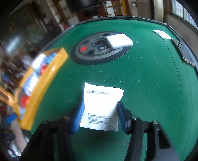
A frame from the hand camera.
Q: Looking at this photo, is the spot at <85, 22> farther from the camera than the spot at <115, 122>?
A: yep
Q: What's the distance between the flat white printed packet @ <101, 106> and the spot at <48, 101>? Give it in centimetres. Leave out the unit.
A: 16.6
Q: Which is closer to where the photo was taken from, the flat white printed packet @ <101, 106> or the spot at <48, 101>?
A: flat white printed packet @ <101, 106>
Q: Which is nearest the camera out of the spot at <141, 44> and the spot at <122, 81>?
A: spot at <122, 81>
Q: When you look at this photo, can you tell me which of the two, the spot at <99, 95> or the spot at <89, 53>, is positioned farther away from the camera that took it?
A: spot at <89, 53>
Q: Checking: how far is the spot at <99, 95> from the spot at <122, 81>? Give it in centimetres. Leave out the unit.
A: 6.4
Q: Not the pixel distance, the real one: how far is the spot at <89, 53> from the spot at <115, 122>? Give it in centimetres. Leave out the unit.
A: 21.5
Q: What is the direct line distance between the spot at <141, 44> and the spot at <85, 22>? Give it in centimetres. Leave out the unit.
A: 60.6
